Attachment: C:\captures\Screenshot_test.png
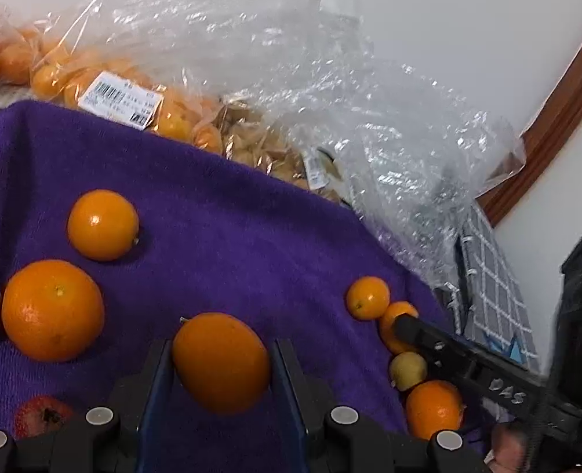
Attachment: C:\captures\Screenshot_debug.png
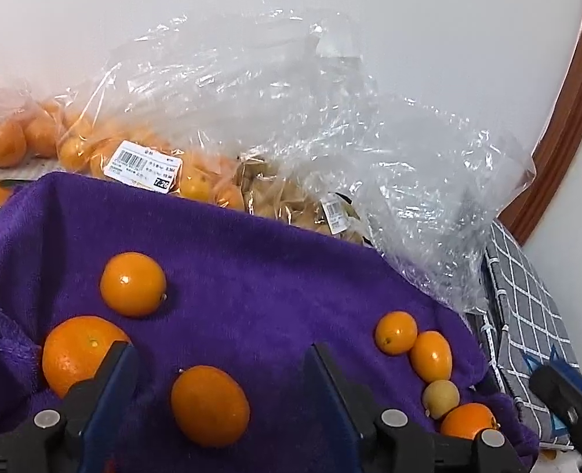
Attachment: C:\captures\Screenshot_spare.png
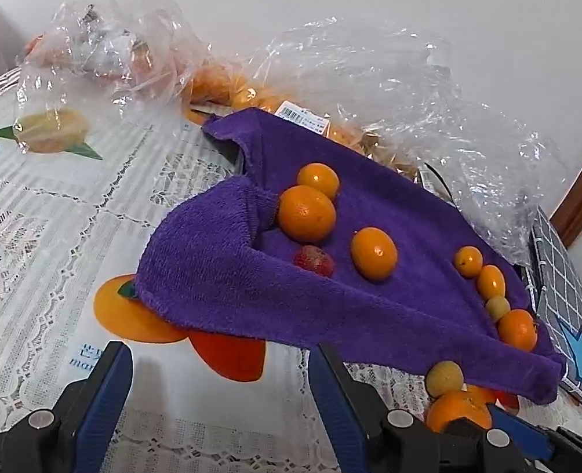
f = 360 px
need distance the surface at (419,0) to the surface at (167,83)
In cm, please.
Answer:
37.8 centimeters
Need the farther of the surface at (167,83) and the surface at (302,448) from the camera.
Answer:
the surface at (167,83)
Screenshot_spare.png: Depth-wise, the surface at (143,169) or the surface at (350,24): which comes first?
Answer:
the surface at (143,169)
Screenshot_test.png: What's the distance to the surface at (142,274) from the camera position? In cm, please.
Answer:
16.7 centimeters
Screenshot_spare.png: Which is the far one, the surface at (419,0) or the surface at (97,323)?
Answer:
the surface at (419,0)
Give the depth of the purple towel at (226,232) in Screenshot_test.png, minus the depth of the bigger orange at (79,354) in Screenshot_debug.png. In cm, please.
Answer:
11.7 centimeters
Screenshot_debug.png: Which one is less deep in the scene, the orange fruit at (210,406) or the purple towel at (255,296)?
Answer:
the orange fruit
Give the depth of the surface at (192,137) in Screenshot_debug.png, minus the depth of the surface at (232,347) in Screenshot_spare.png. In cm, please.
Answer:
14.0 centimeters
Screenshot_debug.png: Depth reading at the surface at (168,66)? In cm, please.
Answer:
28.7 centimeters
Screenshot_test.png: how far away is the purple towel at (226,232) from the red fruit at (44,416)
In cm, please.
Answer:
16.4 centimeters
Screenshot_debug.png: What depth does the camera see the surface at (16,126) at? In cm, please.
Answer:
22.1 centimeters
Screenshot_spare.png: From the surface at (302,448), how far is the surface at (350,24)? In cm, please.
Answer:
42.9 centimeters
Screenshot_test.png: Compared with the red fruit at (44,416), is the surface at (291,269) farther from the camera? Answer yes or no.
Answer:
yes
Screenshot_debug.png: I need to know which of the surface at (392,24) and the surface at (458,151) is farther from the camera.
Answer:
the surface at (392,24)
